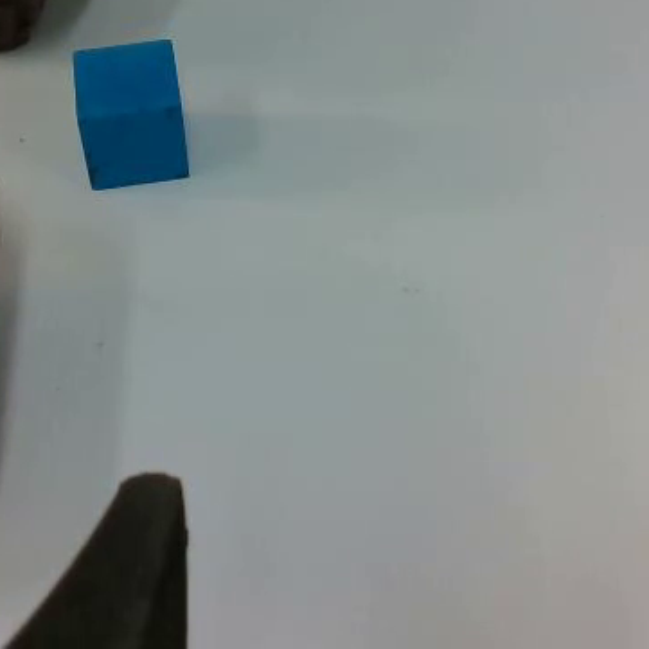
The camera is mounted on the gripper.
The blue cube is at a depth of 50.1 cm.
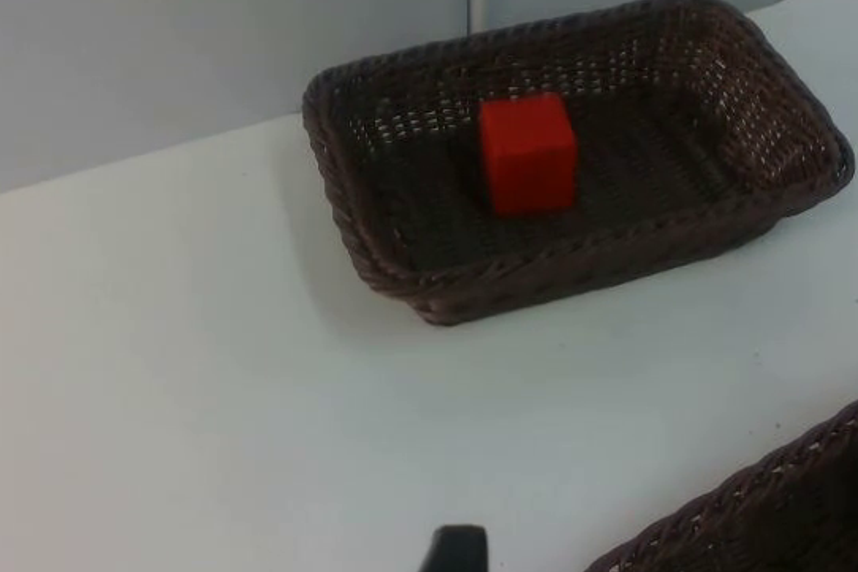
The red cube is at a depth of 56.5 cm.
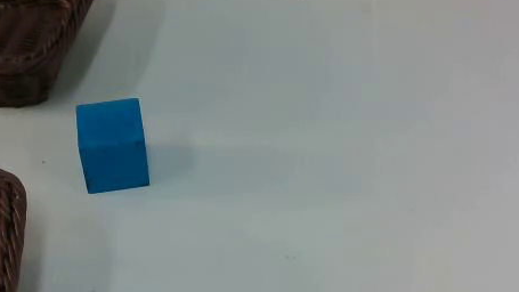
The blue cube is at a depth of 50.1 cm.
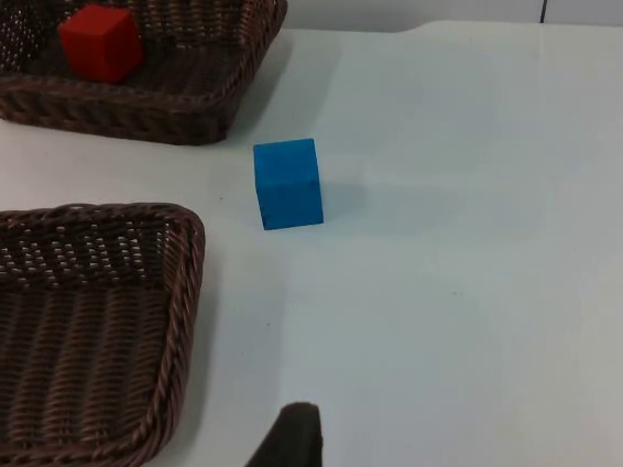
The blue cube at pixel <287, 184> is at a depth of 50.2 cm.
